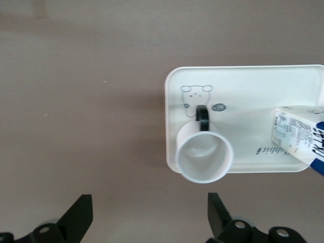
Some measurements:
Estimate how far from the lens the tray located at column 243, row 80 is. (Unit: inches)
It's about 14.3 inches away.

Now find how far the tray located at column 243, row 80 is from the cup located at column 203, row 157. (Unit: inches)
roughly 6.7 inches

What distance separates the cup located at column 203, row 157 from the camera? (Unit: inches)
Maybe 16.1 inches.

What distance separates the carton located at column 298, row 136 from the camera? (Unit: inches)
Looks like 12.7 inches.

